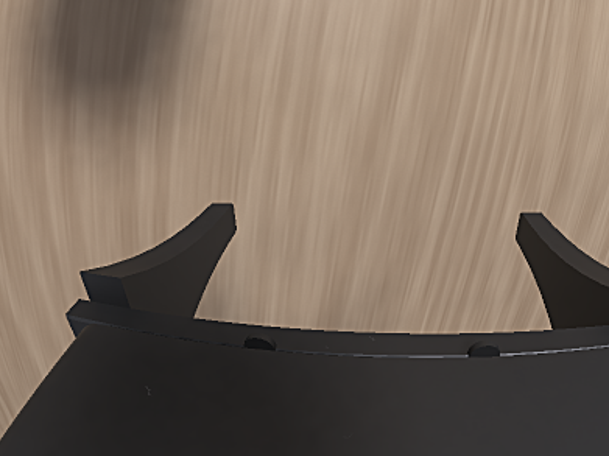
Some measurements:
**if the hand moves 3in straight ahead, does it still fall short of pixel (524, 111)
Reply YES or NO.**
YES

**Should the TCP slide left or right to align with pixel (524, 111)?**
right

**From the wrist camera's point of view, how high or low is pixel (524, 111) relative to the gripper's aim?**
up: 0.4in

